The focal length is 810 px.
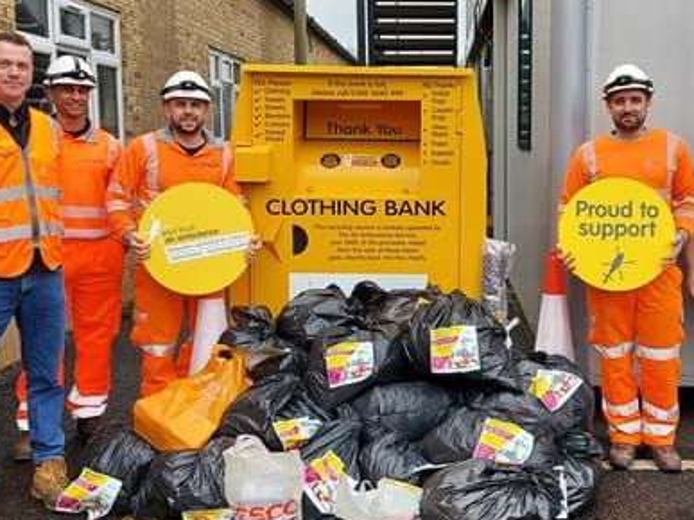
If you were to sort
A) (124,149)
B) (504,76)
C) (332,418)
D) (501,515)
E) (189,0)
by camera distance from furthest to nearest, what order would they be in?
(189,0)
(504,76)
(124,149)
(332,418)
(501,515)

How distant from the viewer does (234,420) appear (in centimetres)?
333

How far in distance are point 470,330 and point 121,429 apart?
1528 millimetres

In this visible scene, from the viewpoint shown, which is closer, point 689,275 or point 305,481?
point 305,481

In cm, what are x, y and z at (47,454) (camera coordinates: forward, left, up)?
(361, 125, -82)

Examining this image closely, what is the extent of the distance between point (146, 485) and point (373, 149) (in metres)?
1.87

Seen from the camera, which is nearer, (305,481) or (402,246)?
(305,481)

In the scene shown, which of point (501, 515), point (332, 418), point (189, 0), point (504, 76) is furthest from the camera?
point (189, 0)

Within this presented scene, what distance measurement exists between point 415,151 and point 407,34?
9.87 meters

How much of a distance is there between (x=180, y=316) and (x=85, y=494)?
3.13ft

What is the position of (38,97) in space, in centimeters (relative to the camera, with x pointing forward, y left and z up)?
(627, 228, 122)

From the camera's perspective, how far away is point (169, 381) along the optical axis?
4.03 metres

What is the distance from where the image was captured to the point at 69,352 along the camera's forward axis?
19.2 feet

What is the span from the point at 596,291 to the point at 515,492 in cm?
118

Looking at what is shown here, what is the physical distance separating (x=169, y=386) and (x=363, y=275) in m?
1.06

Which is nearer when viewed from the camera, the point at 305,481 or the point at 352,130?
the point at 305,481

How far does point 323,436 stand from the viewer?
3220mm

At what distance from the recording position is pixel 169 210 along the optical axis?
3751mm

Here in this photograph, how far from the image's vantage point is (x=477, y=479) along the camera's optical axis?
289cm

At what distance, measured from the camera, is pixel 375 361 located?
335 cm

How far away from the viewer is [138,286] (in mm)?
3983

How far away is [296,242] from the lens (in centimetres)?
405

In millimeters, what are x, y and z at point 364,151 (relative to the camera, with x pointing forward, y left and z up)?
(4068, -96, 548)
